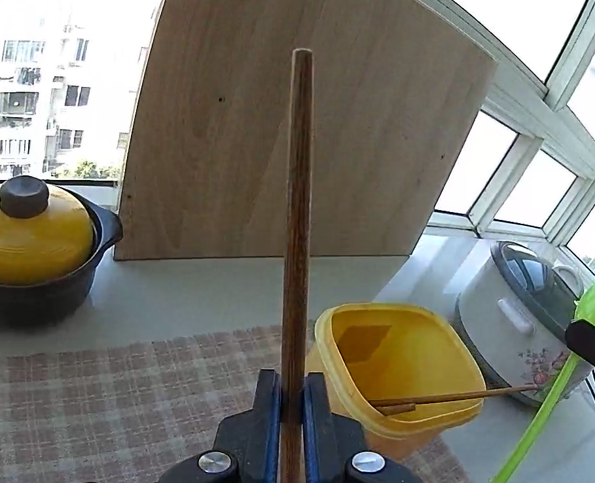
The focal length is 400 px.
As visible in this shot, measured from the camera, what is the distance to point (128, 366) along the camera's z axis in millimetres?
340

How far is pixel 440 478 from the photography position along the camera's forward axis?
0.365 metres

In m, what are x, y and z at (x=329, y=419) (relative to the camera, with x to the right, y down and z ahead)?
(0.008, 0.043, 0.092)

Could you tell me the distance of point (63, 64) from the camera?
0.389m

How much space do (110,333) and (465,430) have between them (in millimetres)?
434

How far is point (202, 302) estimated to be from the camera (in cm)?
45.2

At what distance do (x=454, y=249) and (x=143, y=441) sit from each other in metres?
0.817

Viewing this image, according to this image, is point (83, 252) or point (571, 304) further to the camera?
point (571, 304)

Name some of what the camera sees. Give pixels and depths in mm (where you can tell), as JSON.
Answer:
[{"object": "spoon", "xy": [593, 305], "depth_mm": 184}, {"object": "yellow-lidded black pot", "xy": [22, 254], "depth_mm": 283}, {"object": "wooden board", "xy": [279, 97], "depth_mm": 448}, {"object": "brown wooden chopstick", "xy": [297, 235]}, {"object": "yellow tub", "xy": [402, 372], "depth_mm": 366}]

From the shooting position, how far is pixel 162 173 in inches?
16.61

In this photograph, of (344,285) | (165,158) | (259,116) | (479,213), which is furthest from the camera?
(479,213)

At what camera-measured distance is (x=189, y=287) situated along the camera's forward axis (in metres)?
0.464

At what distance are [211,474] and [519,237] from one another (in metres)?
1.497

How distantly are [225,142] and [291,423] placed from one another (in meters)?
0.382

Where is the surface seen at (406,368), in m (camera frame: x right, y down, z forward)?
(0.105, 0.119, 0.363)

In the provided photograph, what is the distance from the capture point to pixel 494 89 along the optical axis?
686mm

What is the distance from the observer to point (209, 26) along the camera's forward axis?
0.358 m

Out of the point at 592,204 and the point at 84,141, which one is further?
the point at 592,204
